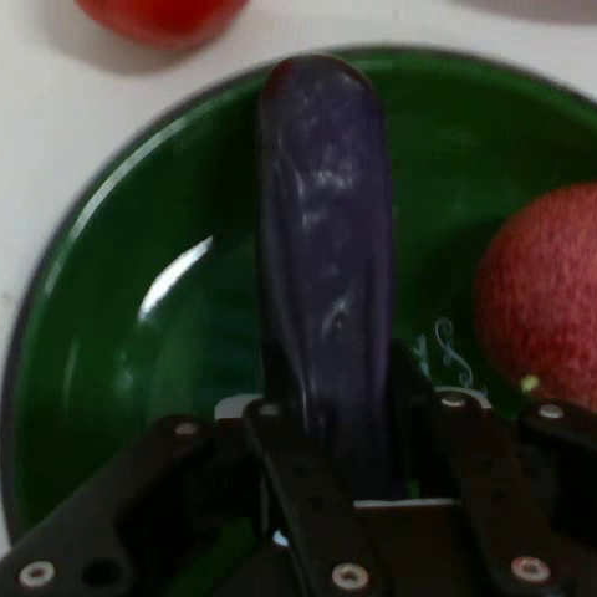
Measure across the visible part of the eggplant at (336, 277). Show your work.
True span ≈ 3.2 cm
Edges: (259, 283), (393, 274)
Span in the image = sqrt((393 - 259)^2 + (283 - 274)^2) = 134 px
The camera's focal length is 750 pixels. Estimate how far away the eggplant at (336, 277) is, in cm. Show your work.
Distance = focal length * true span / span in the image = 750 * 3.2 / 134 = 17.9 cm
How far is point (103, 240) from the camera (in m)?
0.23
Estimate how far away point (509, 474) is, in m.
0.12
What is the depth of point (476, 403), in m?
0.14
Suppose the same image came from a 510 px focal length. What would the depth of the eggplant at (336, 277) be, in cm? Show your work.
Distance = focal length * true span / span in the image = 510 * 3.2 / 134 = 12.2 cm
